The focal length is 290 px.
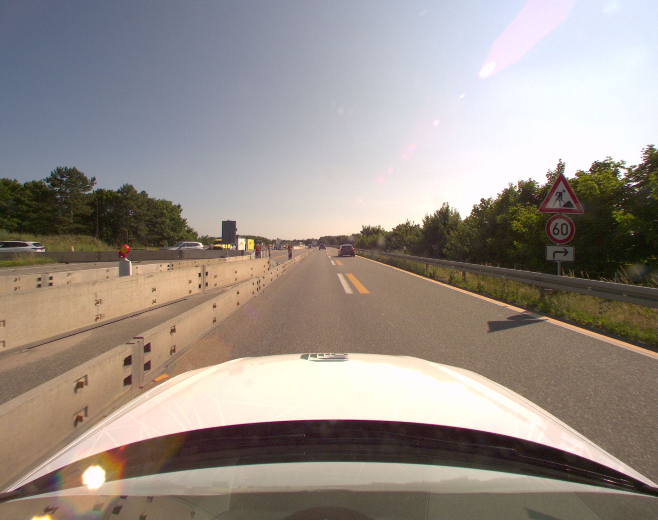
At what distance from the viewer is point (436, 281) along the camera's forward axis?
11.7 metres

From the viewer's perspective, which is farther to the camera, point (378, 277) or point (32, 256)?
point (32, 256)

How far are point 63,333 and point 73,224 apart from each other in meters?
47.4

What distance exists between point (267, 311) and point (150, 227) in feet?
170

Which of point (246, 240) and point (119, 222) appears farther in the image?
point (246, 240)

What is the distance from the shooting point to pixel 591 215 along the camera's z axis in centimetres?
1109

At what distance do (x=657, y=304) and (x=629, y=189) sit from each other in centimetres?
819

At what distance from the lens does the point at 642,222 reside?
9627 mm

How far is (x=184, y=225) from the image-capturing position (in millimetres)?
54658

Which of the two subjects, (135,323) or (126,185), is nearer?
(135,323)

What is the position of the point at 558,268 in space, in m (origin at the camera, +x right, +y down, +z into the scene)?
(9.22, 0.31, 12.16)

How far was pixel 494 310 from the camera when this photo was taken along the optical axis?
6699 mm

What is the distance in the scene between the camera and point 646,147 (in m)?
10.9

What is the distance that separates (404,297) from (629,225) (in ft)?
22.9

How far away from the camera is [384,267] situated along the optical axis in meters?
18.2

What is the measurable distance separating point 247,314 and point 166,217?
179ft

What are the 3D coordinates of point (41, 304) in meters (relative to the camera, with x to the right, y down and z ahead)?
(-4.49, 0.68, 4.48)

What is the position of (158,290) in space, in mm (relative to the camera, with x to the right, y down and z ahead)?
(-4305, 744, 7276)

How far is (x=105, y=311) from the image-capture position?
5626mm

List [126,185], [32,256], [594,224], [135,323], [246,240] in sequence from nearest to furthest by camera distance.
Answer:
[135,323], [594,224], [32,256], [126,185], [246,240]

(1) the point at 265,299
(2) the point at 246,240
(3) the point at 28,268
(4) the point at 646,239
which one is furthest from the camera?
(2) the point at 246,240

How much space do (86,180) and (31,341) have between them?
162 ft

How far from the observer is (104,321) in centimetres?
558
